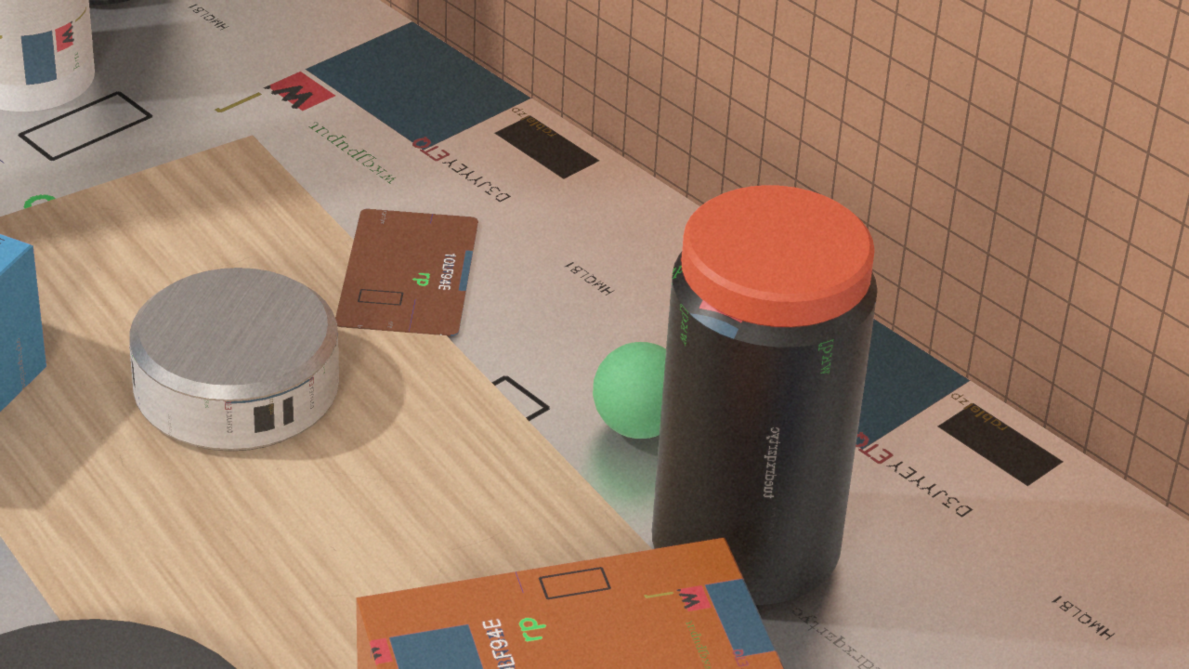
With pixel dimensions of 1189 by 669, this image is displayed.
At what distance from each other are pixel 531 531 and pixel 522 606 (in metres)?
0.132

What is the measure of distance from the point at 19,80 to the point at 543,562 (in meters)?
0.391

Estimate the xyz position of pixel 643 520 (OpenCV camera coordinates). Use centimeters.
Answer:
(1.9, 7.4, 106.4)

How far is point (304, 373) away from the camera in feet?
3.521

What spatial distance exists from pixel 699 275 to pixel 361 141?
0.356m

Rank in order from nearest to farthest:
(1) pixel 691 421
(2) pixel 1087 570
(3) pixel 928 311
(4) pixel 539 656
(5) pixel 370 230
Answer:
(4) pixel 539 656 → (1) pixel 691 421 → (2) pixel 1087 570 → (5) pixel 370 230 → (3) pixel 928 311

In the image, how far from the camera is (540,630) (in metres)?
0.915

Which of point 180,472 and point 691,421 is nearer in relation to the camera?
point 691,421

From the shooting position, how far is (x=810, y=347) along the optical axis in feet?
3.090

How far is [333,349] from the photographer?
1088mm

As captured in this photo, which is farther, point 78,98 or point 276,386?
point 78,98

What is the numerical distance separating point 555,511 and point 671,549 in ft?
0.404

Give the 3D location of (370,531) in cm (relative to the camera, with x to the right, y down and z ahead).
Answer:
(-8.8, 7.8, 105.0)

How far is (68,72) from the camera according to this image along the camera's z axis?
1265 millimetres

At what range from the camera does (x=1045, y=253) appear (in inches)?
56.40

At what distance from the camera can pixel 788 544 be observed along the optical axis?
1.002 m

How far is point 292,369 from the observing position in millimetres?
1071
